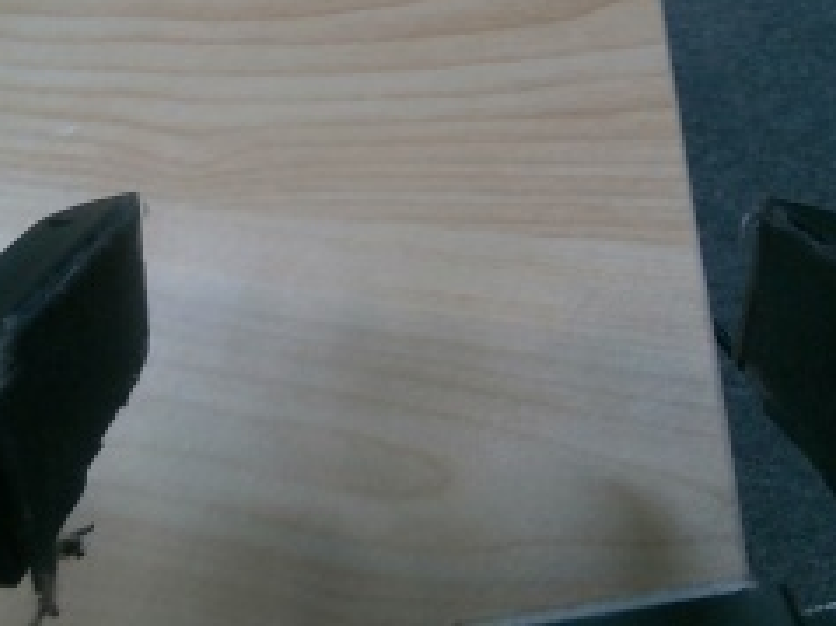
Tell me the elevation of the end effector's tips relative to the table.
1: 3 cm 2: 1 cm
1
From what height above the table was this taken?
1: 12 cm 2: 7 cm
1
